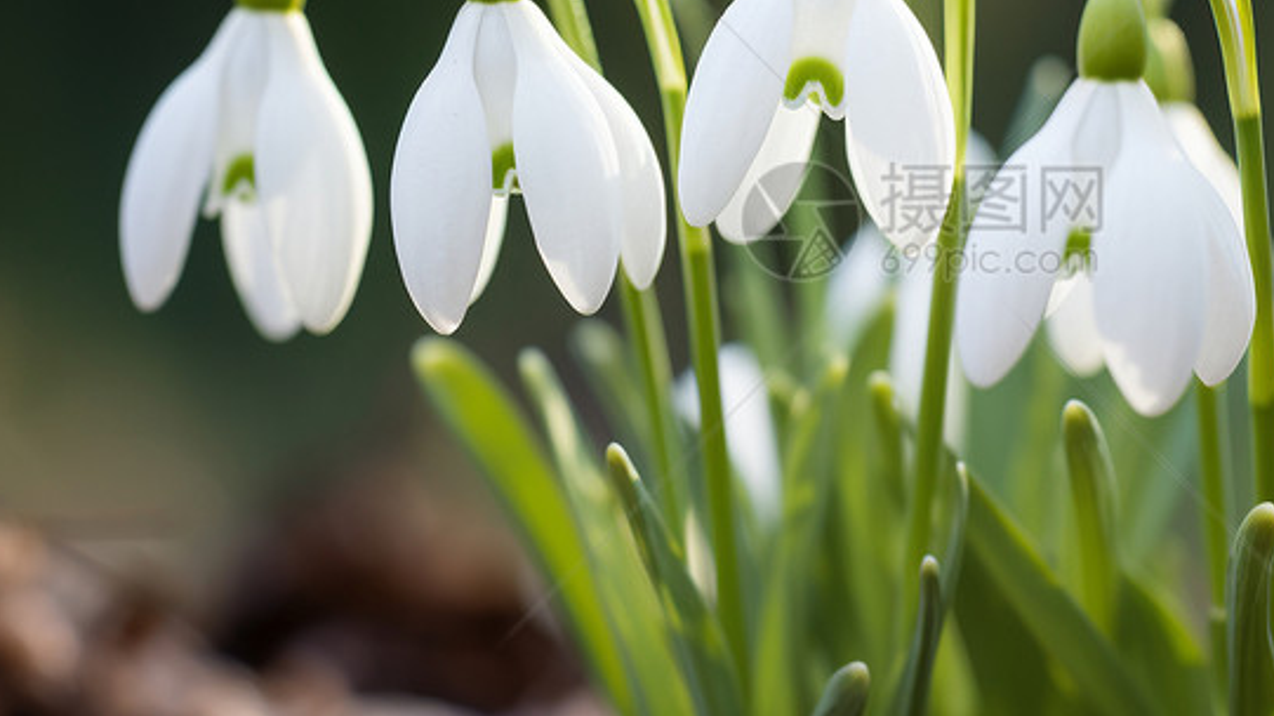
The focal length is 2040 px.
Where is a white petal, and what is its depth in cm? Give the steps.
Pixel: (443, 182)
Endpoints: (434, 328), (460, 8)
Span in pixels = √((460 - 434)² + (328 - 8)²) = 321 px
True span ≈ 2.4 cm
Distance from the camera = focal length × true span / span in pixels = 2040 × 2.4 / 321 = 15.3 cm
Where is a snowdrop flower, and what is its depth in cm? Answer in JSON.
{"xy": [1107, 234], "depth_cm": 14.7}
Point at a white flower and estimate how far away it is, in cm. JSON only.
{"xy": [815, 71], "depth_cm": 15.0}
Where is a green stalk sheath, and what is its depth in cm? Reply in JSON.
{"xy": [693, 239], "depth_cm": 17.0}
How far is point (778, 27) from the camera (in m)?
0.15
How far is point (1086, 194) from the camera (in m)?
0.15
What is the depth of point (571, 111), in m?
0.15
